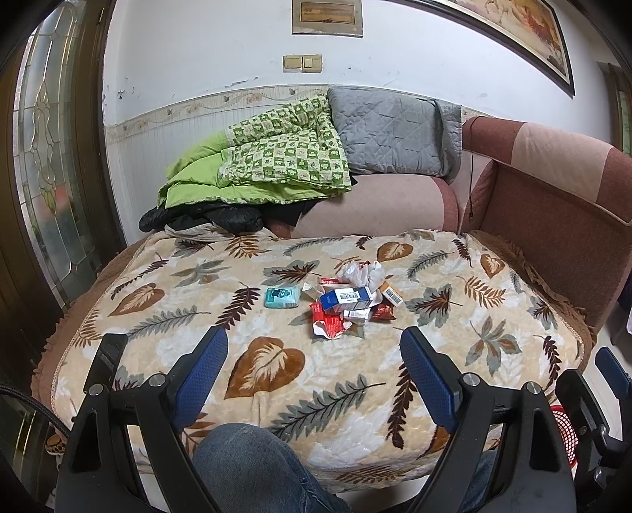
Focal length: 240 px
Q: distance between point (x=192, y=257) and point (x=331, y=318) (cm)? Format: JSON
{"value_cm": 49}

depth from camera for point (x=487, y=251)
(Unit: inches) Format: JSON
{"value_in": 29}

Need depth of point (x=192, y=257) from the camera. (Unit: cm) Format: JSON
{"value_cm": 69}

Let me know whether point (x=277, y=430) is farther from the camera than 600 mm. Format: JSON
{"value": false}

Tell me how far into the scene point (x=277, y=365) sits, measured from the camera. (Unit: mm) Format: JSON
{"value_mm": 380}

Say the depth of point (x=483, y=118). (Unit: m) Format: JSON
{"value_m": 0.81}

